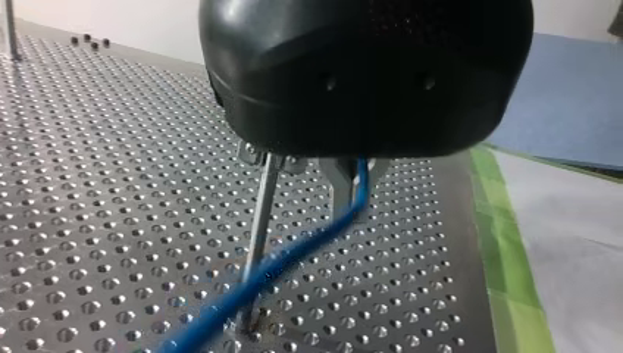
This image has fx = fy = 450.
The range offset of the spot at pixel (509, 122) beyond the post seen at (256, 236) is 496 mm.
Of the spot at pixel (130, 74) and the spot at pixel (250, 208), the lower depth value goes to the spot at pixel (250, 208).
Between the spot at pixel (362, 333) and the spot at pixel (143, 163), the more distant from the lens is the spot at pixel (143, 163).
Measured from the camera, the spot at pixel (378, 206) is 405 mm away.
The range from the camera to the spot at pixel (224, 252) is 306 mm.
